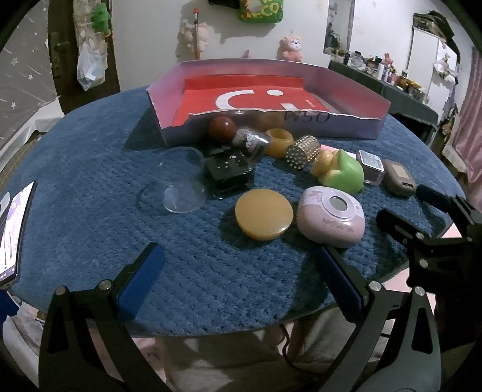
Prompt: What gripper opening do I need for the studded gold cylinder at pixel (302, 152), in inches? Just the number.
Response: 0.9

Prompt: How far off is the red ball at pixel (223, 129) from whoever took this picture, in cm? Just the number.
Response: 15.6

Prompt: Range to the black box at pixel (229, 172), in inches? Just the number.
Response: 5.4

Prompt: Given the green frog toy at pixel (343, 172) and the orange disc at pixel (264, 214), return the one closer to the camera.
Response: orange disc

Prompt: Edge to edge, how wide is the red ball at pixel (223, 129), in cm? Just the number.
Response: 2.5

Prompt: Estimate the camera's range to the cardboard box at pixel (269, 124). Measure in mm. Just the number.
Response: 188

